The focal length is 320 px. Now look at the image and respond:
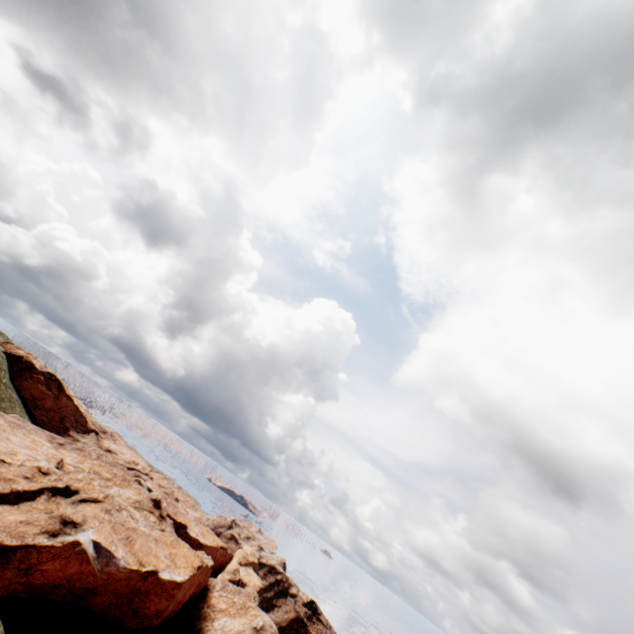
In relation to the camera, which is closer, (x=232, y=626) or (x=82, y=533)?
(x=82, y=533)

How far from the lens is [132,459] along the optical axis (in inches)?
3118

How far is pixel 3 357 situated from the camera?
58.7 m

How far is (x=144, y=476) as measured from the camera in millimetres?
68312

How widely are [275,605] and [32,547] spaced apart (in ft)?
224

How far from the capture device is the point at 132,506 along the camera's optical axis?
5366 cm

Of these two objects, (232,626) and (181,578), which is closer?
(181,578)

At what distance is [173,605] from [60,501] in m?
19.6

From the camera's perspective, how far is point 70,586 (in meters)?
30.9

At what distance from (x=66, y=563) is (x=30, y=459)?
18584 mm

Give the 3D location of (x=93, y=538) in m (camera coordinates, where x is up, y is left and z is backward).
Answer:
(-22.66, 22.86, -32.44)

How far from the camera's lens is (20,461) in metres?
39.2

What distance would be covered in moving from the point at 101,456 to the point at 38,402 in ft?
57.6

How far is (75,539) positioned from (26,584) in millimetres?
4231

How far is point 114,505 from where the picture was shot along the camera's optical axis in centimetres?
4291

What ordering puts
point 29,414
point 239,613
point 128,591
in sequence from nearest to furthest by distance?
point 128,591 → point 239,613 → point 29,414

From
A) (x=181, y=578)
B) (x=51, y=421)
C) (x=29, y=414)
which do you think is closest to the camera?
(x=181, y=578)

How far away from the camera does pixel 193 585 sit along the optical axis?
1709 inches

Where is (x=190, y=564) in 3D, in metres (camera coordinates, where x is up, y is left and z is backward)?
(-33.58, 17.16, -43.06)

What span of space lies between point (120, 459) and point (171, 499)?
15.5 m

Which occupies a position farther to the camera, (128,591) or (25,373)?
(25,373)

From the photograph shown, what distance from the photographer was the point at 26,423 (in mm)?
50906

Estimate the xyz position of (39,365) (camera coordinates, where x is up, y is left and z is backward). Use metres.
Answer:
(-9.97, 57.63, -65.75)
